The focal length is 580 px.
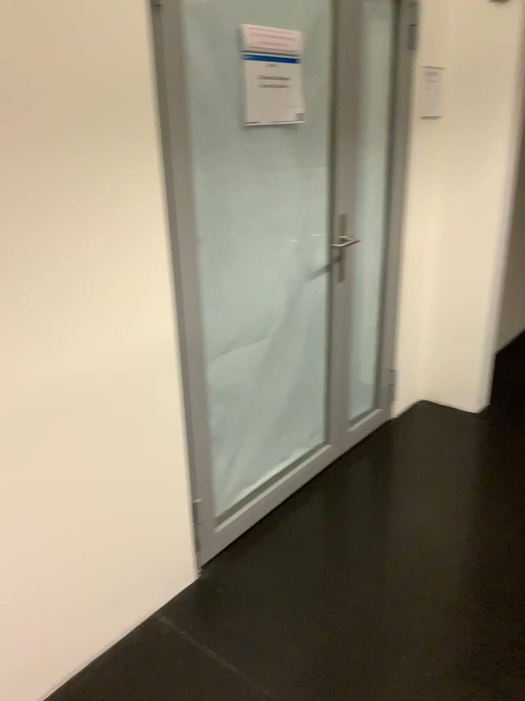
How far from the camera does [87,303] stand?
4.86ft

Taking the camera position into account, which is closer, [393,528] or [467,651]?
[467,651]

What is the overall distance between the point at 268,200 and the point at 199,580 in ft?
4.43

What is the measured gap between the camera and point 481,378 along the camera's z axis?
3186 mm

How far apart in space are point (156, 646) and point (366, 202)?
189 centimetres

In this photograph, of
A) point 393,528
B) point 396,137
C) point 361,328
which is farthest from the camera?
point 361,328

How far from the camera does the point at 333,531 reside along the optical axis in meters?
2.28

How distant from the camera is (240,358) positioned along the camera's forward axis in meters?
2.13

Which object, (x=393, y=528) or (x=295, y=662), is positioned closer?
(x=295, y=662)

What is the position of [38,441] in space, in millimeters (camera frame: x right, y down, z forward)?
(-555, 244, 1454)

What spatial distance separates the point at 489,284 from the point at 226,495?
1762 millimetres

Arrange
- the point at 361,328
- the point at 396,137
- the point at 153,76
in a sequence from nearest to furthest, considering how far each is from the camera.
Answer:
1. the point at 153,76
2. the point at 396,137
3. the point at 361,328

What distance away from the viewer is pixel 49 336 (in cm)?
141

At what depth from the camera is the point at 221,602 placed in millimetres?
1931

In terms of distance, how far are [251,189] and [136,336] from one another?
2.29ft

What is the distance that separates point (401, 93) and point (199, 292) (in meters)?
1.40

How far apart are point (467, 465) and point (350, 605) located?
1047 millimetres

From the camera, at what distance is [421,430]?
3.01 meters

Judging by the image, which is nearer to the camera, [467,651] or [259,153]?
[467,651]

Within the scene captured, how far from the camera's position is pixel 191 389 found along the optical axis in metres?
1.89

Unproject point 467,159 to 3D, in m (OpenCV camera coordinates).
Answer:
(0.99, -0.88, 2.80)

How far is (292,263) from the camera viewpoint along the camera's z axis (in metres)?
2.21

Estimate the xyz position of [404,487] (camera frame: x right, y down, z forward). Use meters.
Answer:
(0.62, 0.62, 2.53)
